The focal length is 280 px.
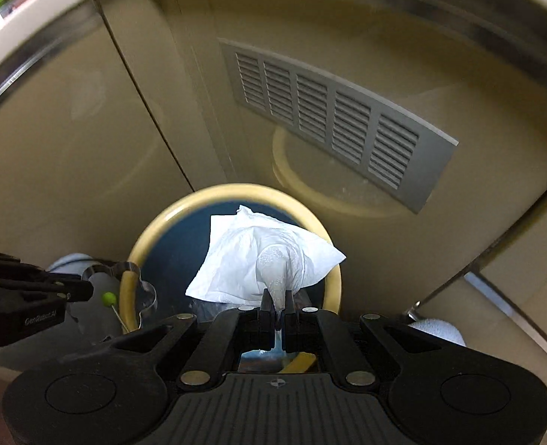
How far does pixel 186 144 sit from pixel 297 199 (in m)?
0.201

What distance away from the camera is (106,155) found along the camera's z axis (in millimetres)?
326

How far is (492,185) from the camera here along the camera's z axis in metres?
0.137

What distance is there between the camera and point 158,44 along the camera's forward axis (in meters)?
0.282

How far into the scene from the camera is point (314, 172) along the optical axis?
0.299 meters

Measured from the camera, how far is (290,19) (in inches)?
6.42

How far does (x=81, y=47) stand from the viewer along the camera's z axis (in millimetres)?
210

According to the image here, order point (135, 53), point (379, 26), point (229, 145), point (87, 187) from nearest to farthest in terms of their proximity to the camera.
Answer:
point (379, 26)
point (135, 53)
point (87, 187)
point (229, 145)

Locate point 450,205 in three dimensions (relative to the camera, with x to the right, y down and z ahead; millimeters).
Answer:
(131, -14, 179)

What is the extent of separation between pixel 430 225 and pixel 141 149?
375 millimetres

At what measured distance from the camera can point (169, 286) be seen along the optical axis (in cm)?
42.9

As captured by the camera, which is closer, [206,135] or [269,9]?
[269,9]

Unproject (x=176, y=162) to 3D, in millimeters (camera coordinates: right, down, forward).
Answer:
(-159, -99, 438)

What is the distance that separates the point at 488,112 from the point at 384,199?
13.5cm

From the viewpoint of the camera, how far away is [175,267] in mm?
434

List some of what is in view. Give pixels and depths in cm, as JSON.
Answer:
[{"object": "white paper napkin", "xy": [244, 261], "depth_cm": 16.9}, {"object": "grey louvred vent", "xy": [334, 119], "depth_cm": 21.3}]

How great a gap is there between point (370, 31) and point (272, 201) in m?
0.259

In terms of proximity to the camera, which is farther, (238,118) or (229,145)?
(229,145)
